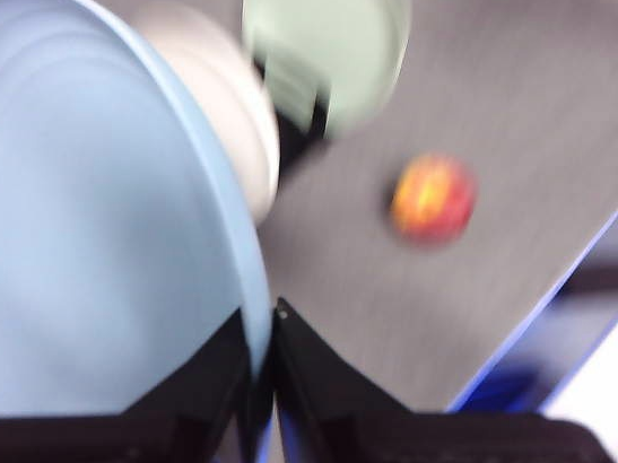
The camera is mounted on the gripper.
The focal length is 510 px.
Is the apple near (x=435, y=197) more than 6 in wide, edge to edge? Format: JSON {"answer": false}
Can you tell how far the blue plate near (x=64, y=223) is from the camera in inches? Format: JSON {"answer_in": 7.4}
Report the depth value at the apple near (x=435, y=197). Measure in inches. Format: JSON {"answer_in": 18.1}
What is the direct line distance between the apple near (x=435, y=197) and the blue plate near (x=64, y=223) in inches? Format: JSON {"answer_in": 13.9}
